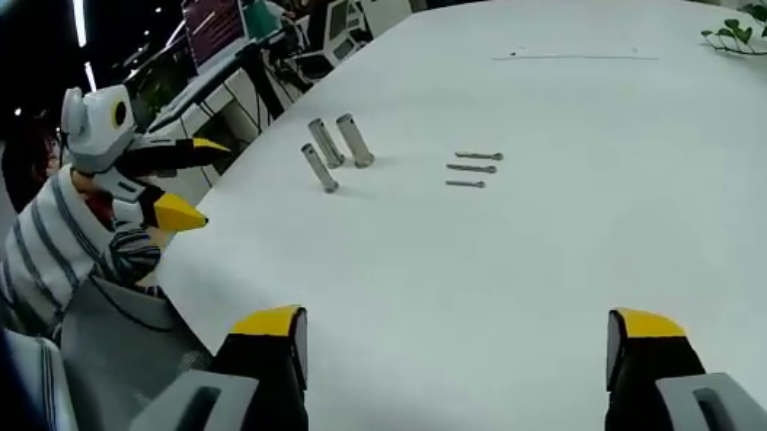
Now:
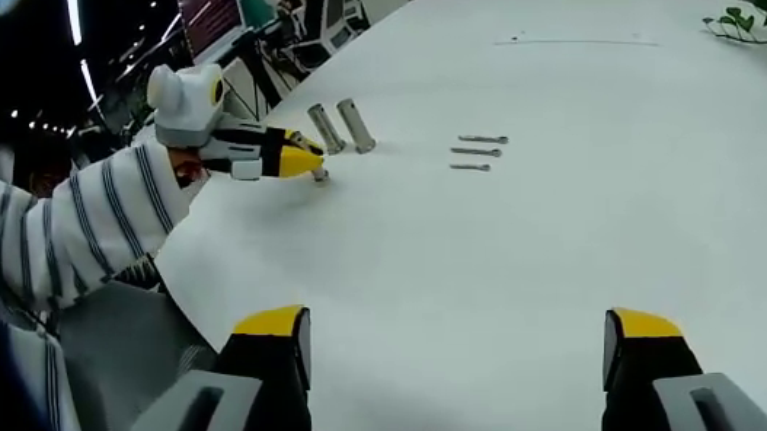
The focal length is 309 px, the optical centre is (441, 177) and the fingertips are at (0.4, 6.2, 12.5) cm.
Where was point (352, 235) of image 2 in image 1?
[352, 246]
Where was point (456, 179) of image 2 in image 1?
[453, 193]
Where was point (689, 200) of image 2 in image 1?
[685, 211]
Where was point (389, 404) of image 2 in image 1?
[386, 411]
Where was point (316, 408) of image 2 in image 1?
[315, 414]
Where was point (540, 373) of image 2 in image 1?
[541, 380]
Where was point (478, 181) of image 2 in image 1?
[475, 195]
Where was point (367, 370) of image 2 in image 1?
[365, 378]
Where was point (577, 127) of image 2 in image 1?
[573, 142]
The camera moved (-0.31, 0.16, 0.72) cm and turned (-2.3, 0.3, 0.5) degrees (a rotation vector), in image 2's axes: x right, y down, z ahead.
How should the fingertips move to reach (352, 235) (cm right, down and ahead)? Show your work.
Same point in image 1: (352, 246)
Lens distortion: small
Corrected for the turn = (352, 246) rotated by (2.3, -0.3, -0.5) degrees = (352, 234)
Disparity in y = 234 - 235 = -1 px, too small to triangulate
Estimated depth ≈ 26.6 cm
Right of the camera ≈ -8.0 cm
Down from the camera ≈ 5.2 cm
Offset = (right, down, depth) - fingertips = (-8.0, 5.2, 26.6) - (0.4, 6.2, 12.5) = (-8.4, -1.0, 14.1) cm
Would the fingertips close on that exact spot? no
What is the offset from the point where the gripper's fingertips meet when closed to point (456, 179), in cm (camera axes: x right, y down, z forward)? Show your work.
Same point in image 1: (453, 193)
Lens distortion: small
Corrected for the turn = (453, 193) rotated by (2.3, -0.3, -0.5) degrees = (451, 180)
Disparity in x = 451 - 456 = -5 px, too small to triangulate
Estimated depth ≈ 28.2 cm
Right of the camera = (x - centre x) * depth / focal length = (456 - 441) * 28.2 / 309 = 1.4 cm
Down from the camera = (y - centre y) * depth / focal length = (179 - 177) * 28.2 / 309 = 0.2 cm
Offset = (right, down, depth) - fingertips = (1.4, 0.2, 28.2) - (0.4, 6.2, 12.5) = (1.0, -6.0, 15.7) cm
Would the fingertips close on that exact spot? no
